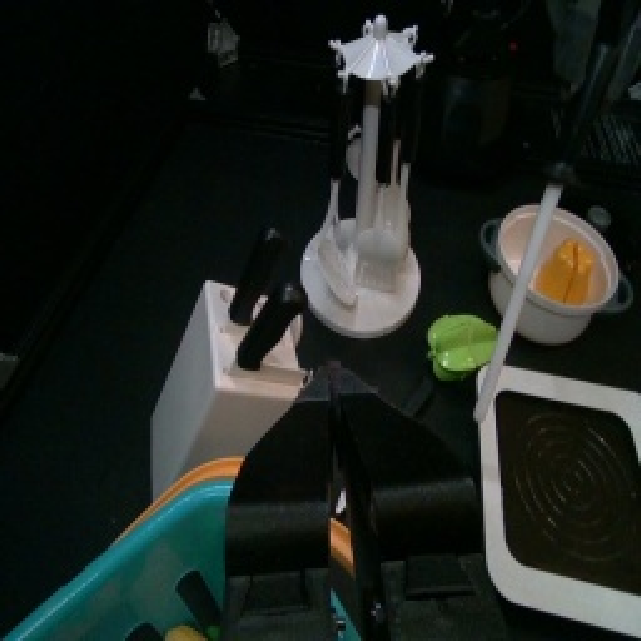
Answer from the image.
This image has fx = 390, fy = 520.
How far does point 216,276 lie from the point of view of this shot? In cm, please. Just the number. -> 49.0
